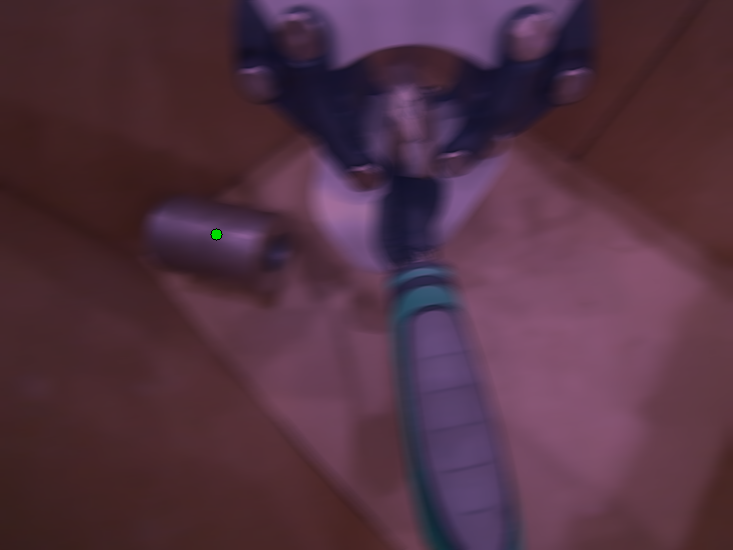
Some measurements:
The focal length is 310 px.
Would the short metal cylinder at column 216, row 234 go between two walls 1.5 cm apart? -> no
